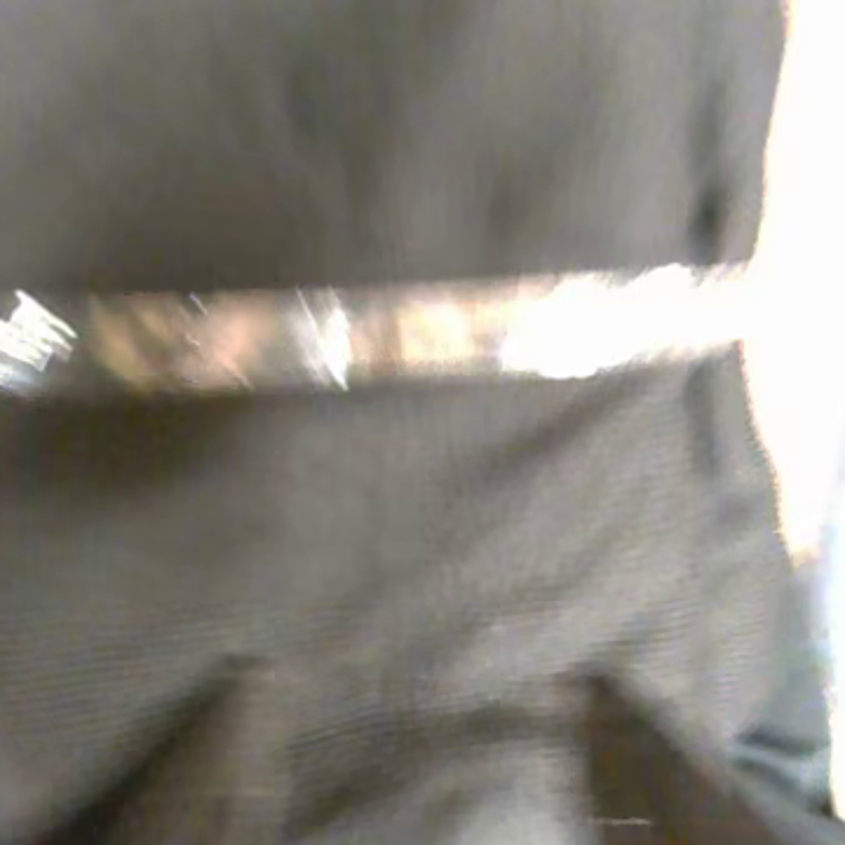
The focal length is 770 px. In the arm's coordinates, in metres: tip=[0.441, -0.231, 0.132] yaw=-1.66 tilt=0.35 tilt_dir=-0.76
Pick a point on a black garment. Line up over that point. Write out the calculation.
Black garment: at (249, 611)
Going straight down, the gripper lands at: (347, 518)
Gap right in the image ≈ -0.021 m
Gap up in the image ≈ -0.019 m
Image right, in the arm's axes = (cos(yaw), sin(yaw)) = (cos(-1.66), sin(-1.66)) = (-0.089, -0.996)
Image up, in the arm's axes = (-sin(yaw), cos(yaw)) = (0.996, -0.089)
Move = gap right × image right + gap up × image up = -0.021 × (-0.089, -0.996) + (-0.019) × (0.996, -0.089) = (-0.017, 0.023) m
Goal = tip + move = (0.441, -0.231) + (-0.017, 0.023) = (0.424, -0.208) m
Length of the move = √((-0.017)² + 0.023²) = 0.029 m
Already lined up (within 0.02 m)? 0.029 ≥ 0.02, so no
